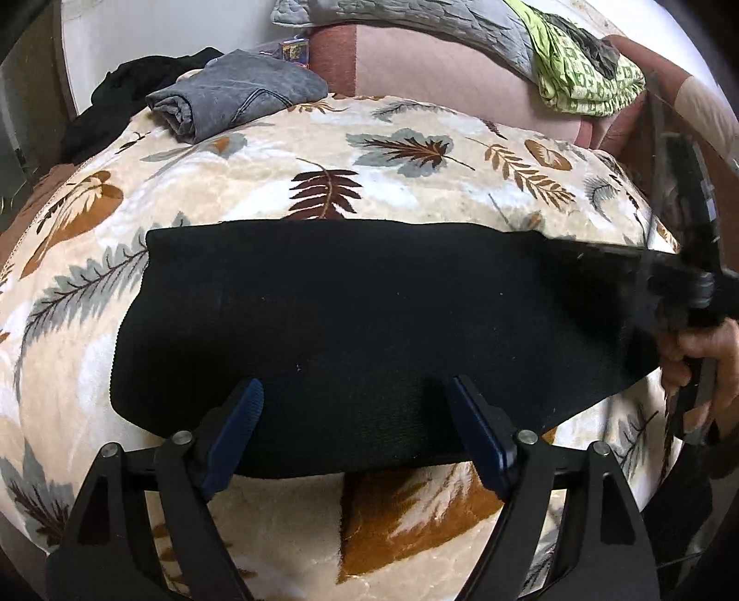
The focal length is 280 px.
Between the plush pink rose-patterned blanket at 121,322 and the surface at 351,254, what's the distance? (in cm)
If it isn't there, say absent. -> absent
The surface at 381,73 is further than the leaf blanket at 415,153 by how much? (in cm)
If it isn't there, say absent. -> 13.9 centimeters.
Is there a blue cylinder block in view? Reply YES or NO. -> NO.
